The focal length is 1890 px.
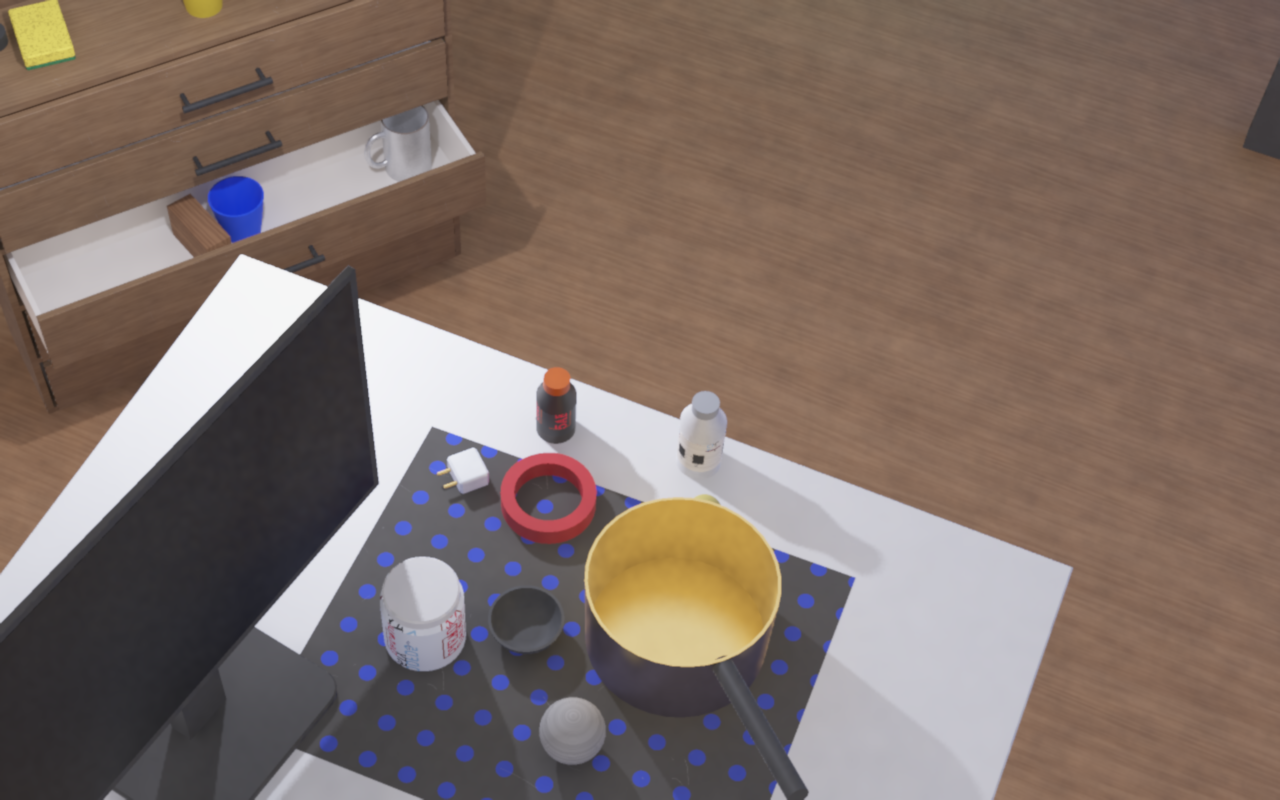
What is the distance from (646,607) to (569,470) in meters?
0.185

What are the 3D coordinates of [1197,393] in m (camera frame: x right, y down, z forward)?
(0.977, -0.011, 3.314)

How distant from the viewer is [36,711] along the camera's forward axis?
1579 mm

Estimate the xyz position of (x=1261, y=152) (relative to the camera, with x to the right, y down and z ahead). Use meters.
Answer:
(1.205, -0.480, 3.665)

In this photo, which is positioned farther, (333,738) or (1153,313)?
(1153,313)

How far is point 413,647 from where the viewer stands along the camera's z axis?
6.316ft

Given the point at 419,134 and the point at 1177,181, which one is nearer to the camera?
the point at 419,134

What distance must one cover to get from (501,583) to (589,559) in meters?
0.152

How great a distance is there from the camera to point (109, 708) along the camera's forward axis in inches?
66.61

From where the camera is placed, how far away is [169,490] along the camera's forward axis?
160.2 centimetres

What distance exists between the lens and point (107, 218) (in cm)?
298.7

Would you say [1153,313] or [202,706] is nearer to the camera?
[202,706]

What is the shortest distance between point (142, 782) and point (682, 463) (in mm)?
670

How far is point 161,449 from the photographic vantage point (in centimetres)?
212.1

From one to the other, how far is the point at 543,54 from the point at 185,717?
214.0 cm

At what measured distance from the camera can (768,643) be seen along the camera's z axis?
6.447ft

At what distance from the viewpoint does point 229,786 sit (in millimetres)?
1874
